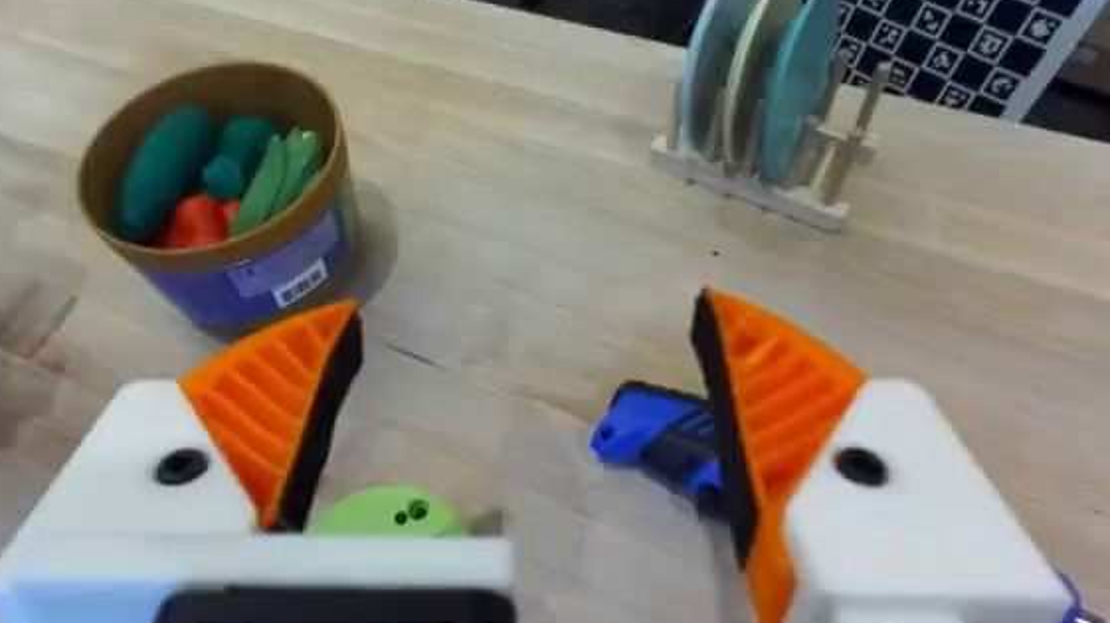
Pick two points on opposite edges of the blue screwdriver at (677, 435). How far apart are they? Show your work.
Real size: about 4.6 cm
Opposite edges: (655, 480), (697, 397)
Size in pixels = sqrt((697 - 655)^2 + (480 - 397)^2) = 93 px
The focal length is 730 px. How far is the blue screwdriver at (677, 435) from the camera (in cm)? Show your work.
Distance from the camera = focal length * real size / size in pixels = 730 * 4.6 / 93 = 36.1 cm
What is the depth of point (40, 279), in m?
0.461
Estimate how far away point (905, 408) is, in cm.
13.3
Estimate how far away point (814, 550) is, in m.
0.106
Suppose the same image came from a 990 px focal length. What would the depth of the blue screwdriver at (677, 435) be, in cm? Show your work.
Distance from the camera = focal length * real size / size in pixels = 990 * 4.6 / 93 = 49.0 cm
